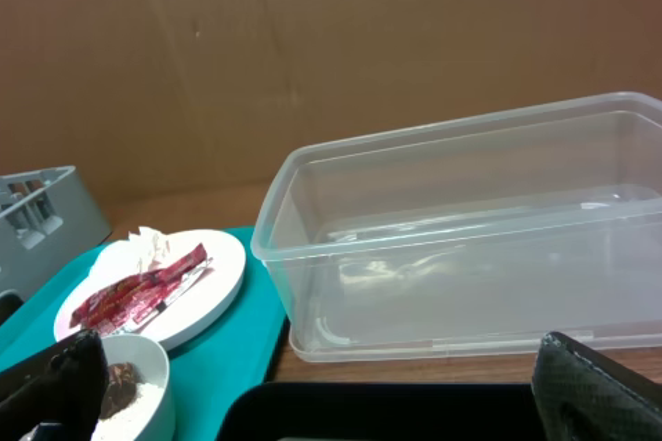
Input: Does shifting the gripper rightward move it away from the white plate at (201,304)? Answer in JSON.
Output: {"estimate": true}
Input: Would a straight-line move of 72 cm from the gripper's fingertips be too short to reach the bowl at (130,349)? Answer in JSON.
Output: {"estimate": false}
